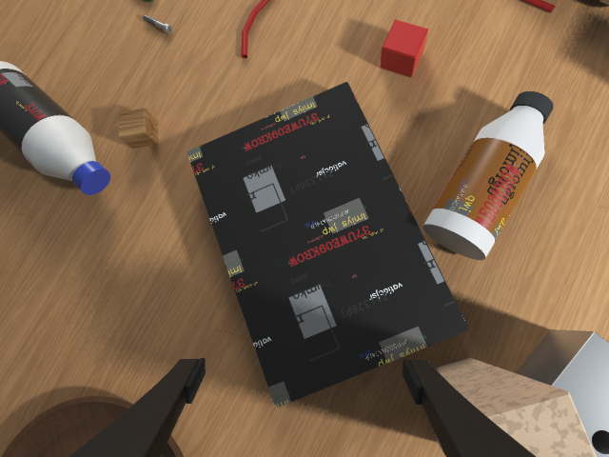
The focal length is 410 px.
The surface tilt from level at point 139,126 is 1°.
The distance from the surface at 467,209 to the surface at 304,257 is 13.2 centimetres.
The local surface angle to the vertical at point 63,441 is 90°.
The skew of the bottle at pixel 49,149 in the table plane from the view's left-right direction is 41°.
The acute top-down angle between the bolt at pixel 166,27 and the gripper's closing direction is 31°.
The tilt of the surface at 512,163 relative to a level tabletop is 13°.
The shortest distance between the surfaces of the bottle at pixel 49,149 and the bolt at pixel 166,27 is 13.0 centimetres.
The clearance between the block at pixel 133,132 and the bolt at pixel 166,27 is 10.1 centimetres.
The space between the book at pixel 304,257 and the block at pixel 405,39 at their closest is 4.4 centimetres.
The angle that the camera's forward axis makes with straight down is 15°.
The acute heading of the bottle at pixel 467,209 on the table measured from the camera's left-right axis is 57°.
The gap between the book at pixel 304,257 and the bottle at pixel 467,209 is 0.4 centimetres.
